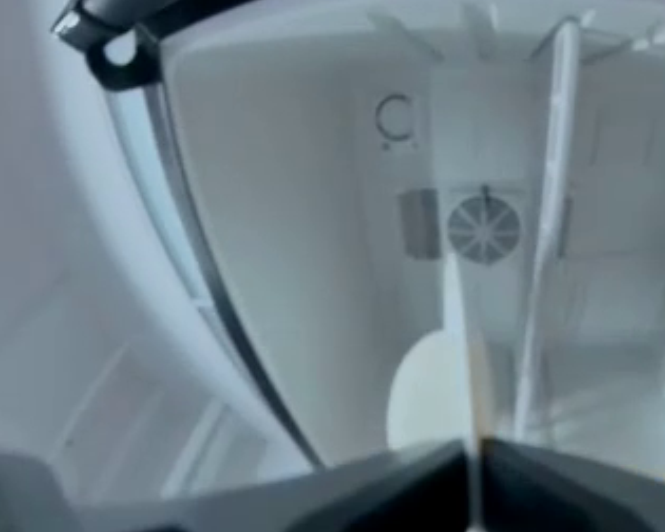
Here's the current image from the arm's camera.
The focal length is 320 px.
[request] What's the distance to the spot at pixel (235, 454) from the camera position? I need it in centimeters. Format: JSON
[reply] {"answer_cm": 217.4}
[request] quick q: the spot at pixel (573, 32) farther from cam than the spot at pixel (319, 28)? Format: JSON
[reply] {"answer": false}
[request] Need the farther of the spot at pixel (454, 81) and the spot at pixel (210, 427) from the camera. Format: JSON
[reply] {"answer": "spot at pixel (210, 427)"}
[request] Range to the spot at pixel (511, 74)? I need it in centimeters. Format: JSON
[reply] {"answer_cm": 23.0}
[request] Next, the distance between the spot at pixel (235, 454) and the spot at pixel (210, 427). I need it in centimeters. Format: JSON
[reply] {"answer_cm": 33.5}
